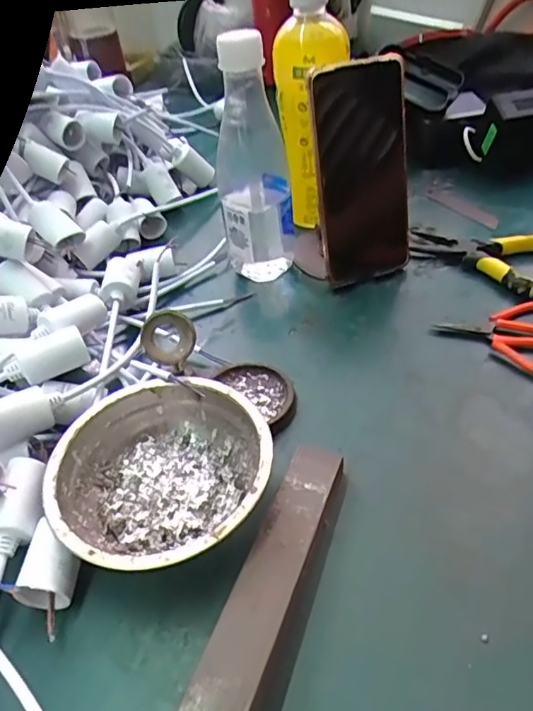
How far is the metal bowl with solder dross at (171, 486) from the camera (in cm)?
32.7
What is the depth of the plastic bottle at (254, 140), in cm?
45.7
